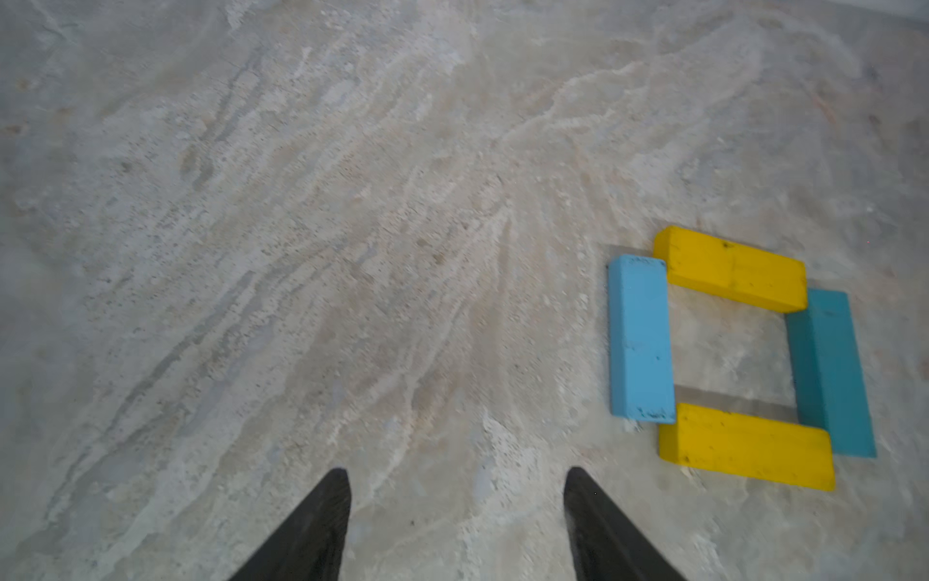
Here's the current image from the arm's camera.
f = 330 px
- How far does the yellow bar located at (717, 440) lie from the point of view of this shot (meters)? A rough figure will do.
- 0.17 meters
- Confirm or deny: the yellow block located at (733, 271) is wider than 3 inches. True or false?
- false
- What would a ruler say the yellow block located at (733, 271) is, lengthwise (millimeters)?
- 93 millimeters
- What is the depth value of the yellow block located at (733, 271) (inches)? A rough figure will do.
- 8 inches
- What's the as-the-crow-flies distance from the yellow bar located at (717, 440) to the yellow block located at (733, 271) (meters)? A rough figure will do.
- 0.09 meters
